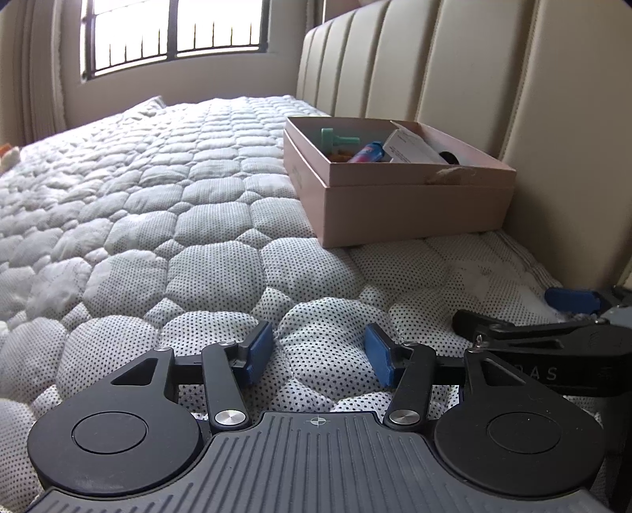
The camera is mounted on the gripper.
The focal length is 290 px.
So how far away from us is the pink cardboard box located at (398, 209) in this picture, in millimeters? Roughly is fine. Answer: Roughly 220 millimetres.
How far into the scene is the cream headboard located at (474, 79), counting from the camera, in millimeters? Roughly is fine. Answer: Estimated at 273 millimetres.
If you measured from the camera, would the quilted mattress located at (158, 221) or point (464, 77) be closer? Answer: The quilted mattress located at (158, 221) is closest.
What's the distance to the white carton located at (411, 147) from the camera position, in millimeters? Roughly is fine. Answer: The depth is 243 millimetres.
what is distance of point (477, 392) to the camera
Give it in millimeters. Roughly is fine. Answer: Around 65 millimetres.
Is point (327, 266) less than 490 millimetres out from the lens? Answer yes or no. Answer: yes
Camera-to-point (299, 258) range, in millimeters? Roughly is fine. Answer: It's 208 millimetres away.
